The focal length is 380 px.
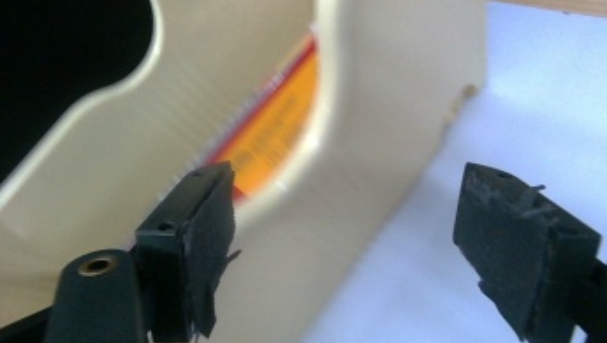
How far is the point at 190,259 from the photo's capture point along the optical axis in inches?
2.83

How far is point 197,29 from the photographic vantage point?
0.931 feet

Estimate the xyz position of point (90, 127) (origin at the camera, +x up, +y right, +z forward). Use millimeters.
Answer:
(31, -151, 271)

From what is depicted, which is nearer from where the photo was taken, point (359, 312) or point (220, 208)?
point (220, 208)

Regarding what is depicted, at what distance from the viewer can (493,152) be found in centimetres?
27.1

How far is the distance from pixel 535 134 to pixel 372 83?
0.152 m

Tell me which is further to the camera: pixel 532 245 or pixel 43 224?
pixel 43 224

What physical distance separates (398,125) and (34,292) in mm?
283

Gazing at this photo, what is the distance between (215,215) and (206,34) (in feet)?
0.780

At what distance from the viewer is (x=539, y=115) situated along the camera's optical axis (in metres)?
0.267

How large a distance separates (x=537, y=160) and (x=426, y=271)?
106mm

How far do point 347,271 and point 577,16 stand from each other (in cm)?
26.1

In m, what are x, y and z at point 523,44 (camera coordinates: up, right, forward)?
(0.100, 0.173, 0.297)

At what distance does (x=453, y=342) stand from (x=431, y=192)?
0.101m

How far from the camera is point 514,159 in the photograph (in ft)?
0.859

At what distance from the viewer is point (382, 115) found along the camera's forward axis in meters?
0.203

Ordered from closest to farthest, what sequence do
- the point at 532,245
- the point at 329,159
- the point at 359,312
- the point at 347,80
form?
the point at 532,245
the point at 347,80
the point at 329,159
the point at 359,312

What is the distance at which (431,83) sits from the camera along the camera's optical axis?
0.230 meters

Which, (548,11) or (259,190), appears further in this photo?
(548,11)

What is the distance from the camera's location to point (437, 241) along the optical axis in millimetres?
261

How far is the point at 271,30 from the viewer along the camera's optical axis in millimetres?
315

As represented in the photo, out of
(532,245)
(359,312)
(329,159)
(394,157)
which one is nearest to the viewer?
(532,245)

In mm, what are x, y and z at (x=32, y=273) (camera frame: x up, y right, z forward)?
(-74, -196, 276)
